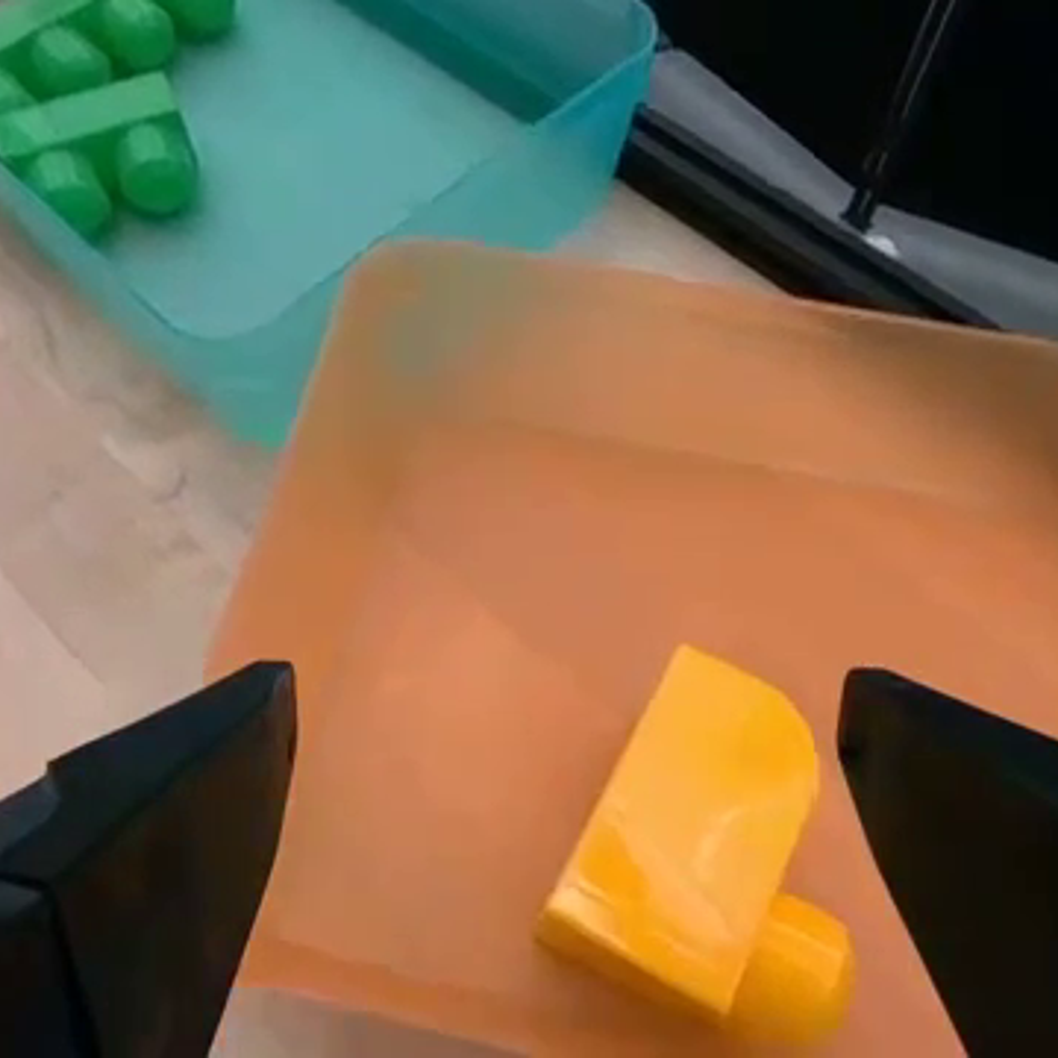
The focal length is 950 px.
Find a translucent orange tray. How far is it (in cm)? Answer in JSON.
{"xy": [633, 465], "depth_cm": 30.0}
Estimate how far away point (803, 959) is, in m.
0.186
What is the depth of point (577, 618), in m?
0.277
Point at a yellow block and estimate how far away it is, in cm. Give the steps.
Pixel: (665, 912)
Endpoints: (671, 1004), (807, 731)
Apparent span = √((807 - 671)² + (1004 - 731)²) = 305 px
Real span ≈ 5.9 cm
Distance from the camera = focal length · real span / apparent span = 950 · 5.9 / 305 = 18.4 cm
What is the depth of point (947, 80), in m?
1.257
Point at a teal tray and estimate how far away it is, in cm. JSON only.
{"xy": [404, 119], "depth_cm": 37.0}
